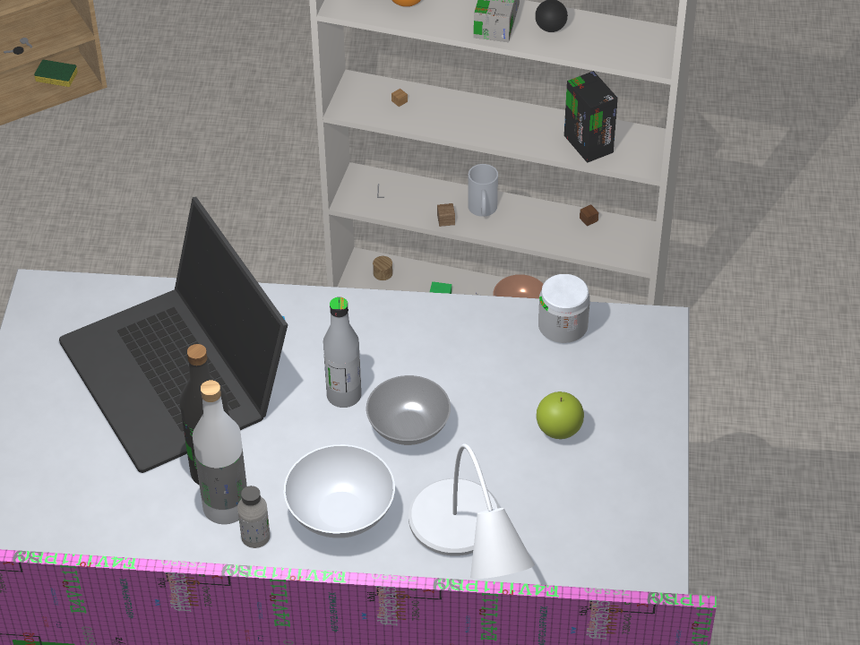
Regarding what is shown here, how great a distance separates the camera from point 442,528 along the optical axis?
3.347 metres

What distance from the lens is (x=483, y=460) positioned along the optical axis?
3.462m

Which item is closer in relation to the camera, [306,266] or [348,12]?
[348,12]

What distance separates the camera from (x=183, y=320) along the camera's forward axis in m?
3.661

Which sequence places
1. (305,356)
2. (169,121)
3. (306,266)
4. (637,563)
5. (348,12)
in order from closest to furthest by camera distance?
(637,563)
(305,356)
(348,12)
(306,266)
(169,121)

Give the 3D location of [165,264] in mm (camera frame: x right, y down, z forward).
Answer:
(-640, -140, 5011)

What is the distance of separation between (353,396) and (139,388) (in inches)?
14.56

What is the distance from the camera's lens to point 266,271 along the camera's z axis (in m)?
4.993

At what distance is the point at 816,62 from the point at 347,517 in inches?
102.65

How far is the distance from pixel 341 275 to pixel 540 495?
1646 millimetres

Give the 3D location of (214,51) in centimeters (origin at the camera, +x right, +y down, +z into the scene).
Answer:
(-57.5, -72.3, 553.3)

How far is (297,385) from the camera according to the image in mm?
3574

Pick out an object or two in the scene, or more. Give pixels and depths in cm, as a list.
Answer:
- bowl [408, 409]: 353.1 cm
- bottle [253, 518]: 328.7 cm

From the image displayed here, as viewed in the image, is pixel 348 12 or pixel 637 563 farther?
pixel 348 12

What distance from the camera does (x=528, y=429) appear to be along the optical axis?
11.502ft

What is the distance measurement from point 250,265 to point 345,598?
2156 mm

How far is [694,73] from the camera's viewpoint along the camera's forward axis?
5.463 m

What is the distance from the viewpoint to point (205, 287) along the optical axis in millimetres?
3601
